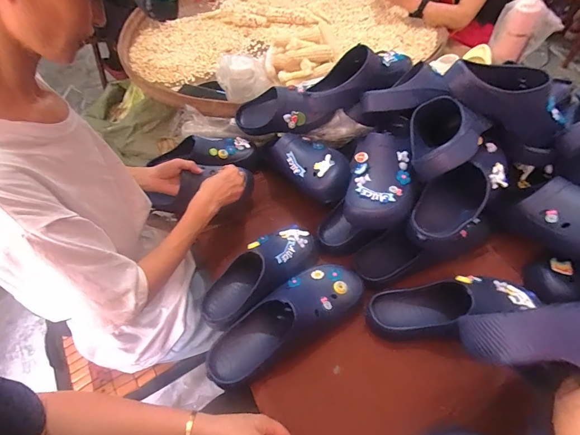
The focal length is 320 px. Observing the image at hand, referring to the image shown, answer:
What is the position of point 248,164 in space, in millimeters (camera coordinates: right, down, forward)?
(-108, -141, 854)

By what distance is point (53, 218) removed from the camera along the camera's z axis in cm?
40.8

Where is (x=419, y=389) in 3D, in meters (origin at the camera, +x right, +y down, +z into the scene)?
(0.216, 0.287, 0.542)

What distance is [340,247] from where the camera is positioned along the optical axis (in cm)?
66.6

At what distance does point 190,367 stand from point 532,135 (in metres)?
0.897

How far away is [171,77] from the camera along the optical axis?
1.152 meters

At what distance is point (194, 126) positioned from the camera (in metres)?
0.917

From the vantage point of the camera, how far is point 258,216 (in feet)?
2.594

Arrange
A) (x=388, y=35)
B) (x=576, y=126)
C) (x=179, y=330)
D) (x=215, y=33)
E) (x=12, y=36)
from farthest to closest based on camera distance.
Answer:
(x=215, y=33)
(x=388, y=35)
(x=179, y=330)
(x=576, y=126)
(x=12, y=36)

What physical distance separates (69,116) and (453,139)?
601 mm

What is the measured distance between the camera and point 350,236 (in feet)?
2.210

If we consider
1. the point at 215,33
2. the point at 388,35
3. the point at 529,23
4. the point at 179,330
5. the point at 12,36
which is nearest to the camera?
the point at 12,36

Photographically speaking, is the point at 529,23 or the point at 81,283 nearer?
the point at 81,283

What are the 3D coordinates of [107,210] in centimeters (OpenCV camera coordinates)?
(-30.6, -1.2, 54.4)

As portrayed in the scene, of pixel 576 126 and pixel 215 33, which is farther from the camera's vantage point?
pixel 215 33

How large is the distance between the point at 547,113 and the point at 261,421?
2.351ft

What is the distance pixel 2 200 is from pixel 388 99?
0.625 m

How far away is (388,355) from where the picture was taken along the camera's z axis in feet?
1.897

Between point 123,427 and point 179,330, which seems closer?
point 123,427

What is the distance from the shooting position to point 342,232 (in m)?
0.696

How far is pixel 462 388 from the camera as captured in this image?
525 millimetres

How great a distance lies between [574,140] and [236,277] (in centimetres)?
66.3

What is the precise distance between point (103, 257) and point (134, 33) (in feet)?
4.319
